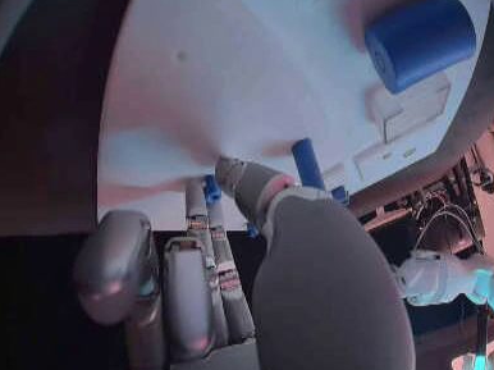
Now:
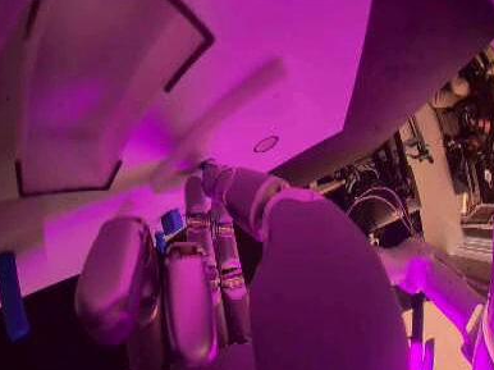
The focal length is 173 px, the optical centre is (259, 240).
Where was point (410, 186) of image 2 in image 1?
[475, 206]
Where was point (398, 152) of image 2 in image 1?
[466, 180]
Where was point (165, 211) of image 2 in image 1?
[337, 186]
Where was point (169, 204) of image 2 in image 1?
[346, 179]
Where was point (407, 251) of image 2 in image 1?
[474, 263]
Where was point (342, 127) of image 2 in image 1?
[435, 149]
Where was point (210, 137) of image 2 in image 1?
[399, 140]
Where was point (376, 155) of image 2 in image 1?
[446, 179]
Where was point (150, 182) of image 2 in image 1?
[361, 156]
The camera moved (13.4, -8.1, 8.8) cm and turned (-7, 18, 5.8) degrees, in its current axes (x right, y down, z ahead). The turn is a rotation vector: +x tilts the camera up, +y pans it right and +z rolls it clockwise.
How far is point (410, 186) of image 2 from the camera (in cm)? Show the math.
Match in image 1: (475, 206)
Lens distortion: too large to triangulate
Depth: about 47.0 cm
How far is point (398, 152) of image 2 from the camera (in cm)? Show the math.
Match in image 1: (466, 180)
Lens distortion: too large to triangulate
Depth: about 47.4 cm
